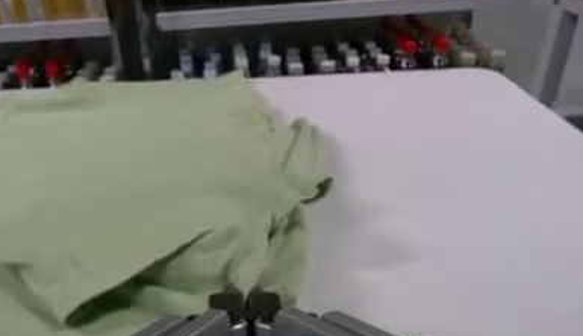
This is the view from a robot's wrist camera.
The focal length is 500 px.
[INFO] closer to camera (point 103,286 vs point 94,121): Point 103,286.
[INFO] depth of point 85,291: 25.2 cm.
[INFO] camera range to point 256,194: 31.8 cm.
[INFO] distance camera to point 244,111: 44.8 cm.
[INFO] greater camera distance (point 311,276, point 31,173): Point 31,173.
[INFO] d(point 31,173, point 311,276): 23.3 cm.
